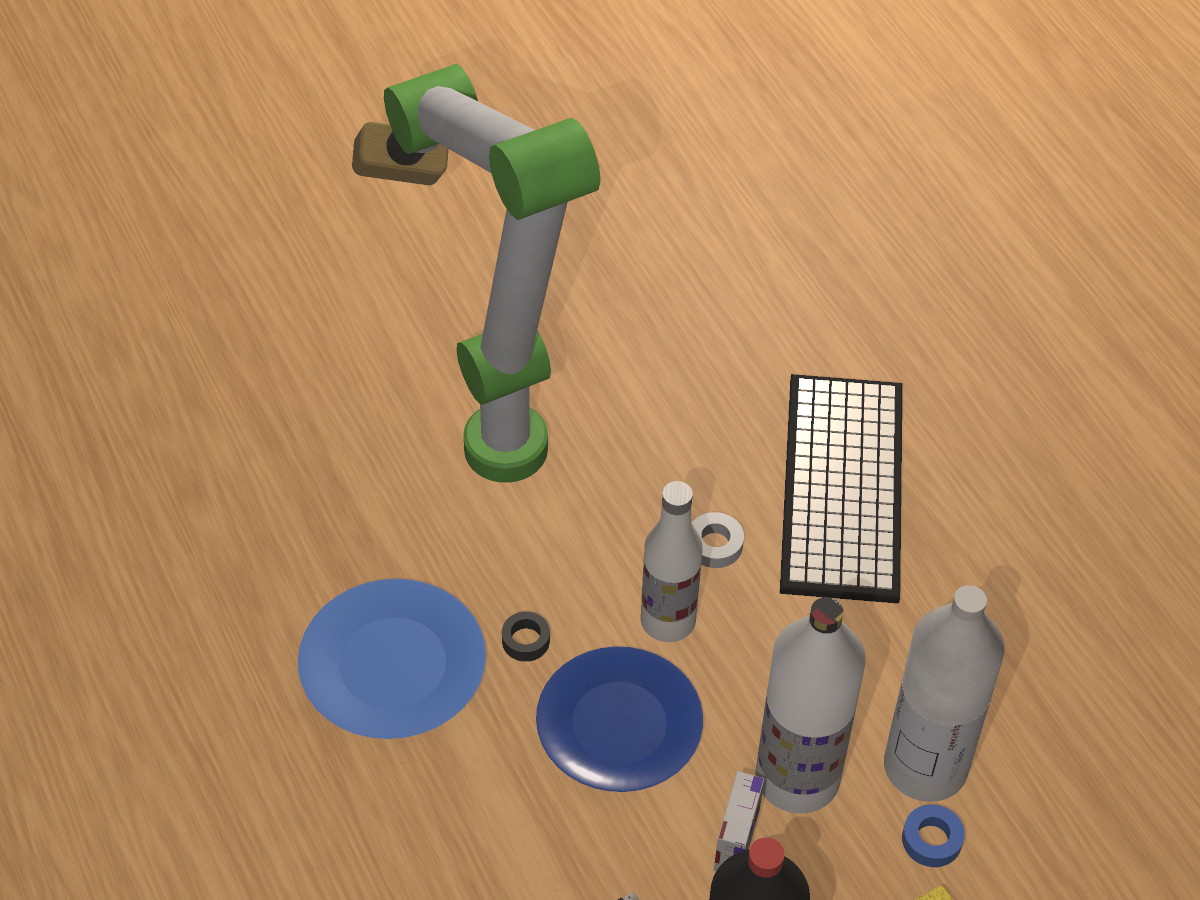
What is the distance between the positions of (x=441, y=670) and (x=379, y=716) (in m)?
0.09

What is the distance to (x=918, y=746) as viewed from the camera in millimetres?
2228

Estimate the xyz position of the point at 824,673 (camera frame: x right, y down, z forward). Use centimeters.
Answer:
(20.9, 20.8, 209.9)

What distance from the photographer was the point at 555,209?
2.09 meters

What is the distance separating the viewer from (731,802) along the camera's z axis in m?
2.22

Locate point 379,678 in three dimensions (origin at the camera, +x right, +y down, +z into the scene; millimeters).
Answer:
(-233, 241, 2378)

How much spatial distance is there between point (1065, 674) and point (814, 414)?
0.42m

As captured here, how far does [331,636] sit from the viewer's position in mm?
2401

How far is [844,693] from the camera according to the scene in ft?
6.95

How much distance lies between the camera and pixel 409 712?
7.706 ft

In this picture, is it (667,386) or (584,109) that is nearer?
(667,386)

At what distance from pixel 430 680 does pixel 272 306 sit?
56.2cm

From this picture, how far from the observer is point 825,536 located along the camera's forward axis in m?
2.48

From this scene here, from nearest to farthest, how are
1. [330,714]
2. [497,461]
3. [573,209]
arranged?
[330,714], [497,461], [573,209]

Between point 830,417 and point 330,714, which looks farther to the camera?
point 830,417

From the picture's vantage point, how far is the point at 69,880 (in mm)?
2237

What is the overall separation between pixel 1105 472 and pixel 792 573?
15.64 inches
